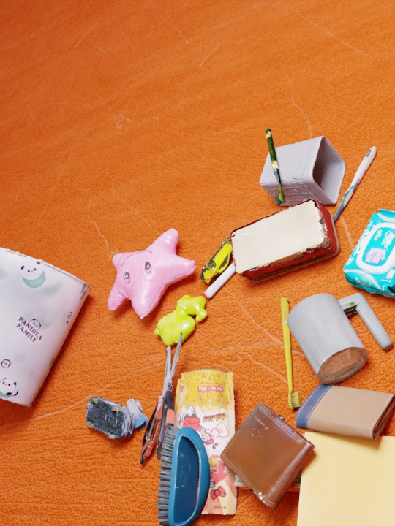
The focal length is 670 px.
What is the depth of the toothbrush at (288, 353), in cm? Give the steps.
Edge pixels: (283, 297), (295, 410)
Actual size across the view ≈ 17.5 cm
Size in pixels = sqrt((295 - 283)^2 + (410 - 297)^2) = 114 px
Distance = focal length * actual size / size in pixels = 670 * 17.5 / 114 = 102.9 cm
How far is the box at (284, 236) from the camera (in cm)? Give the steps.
Edge pixels: (232, 258), (334, 223)
Actual size across the view ≈ 17.4 cm
Size in pixels = sqrt((334 - 232)^2 + (258 - 223)^2) = 108 px
Distance = focal length * actual size / size in pixels = 670 * 17.4 / 108 = 107.9 cm
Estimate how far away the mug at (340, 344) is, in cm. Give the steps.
Edge pixels: (309, 296), (356, 372)
Actual size across the view ≈ 13.0 cm
Size in pixels = sqrt((356 - 309)^2 + (372 - 296)^2) = 89 px
Distance = focal length * actual size / size in pixels = 670 * 13.0 / 89 = 97.9 cm
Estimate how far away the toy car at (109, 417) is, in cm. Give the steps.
Edge pixels: (85, 418), (132, 418)
Actual size across the view ≈ 8.0 cm
Size in pixels = 132 - 85 = 47 px
Distance = focal length * actual size / size in pixels = 670 * 8.0 / 47 = 114.0 cm
